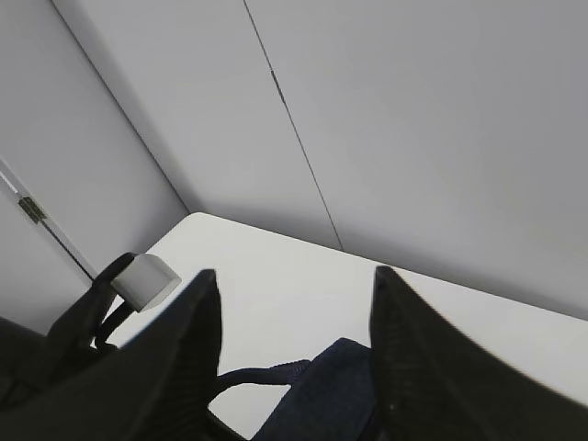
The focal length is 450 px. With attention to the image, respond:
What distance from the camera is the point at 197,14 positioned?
0.593 m

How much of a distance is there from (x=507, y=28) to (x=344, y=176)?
0.287 m

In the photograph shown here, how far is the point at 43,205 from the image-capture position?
73.9cm

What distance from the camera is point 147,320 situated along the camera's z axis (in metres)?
0.701

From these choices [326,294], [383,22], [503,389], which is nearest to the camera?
[503,389]

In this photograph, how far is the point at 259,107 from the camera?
0.641m

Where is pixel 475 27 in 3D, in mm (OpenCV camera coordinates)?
(153, -151, 387)

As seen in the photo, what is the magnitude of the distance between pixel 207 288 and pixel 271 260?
60.9 cm

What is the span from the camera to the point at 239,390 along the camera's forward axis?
533mm

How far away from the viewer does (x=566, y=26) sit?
346 millimetres

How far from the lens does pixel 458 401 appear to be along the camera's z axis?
64 mm

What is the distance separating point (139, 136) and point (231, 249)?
320 millimetres

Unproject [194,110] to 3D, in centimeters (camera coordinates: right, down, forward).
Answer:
(-16.7, -15.3, 74.4)

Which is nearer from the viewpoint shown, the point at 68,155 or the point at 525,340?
the point at 525,340

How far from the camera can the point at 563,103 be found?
0.381 metres

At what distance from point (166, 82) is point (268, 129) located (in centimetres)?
20.7

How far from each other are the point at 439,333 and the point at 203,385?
0.172 ft

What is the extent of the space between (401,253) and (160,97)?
1.570 ft

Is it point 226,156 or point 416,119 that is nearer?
point 416,119

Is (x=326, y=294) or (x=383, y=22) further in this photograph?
(x=326, y=294)

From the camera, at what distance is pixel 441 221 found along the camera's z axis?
55.7cm

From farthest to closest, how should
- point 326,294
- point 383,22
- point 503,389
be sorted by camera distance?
1. point 326,294
2. point 383,22
3. point 503,389

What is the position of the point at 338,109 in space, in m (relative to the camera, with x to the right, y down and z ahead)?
(0.052, -0.114, 0.546)
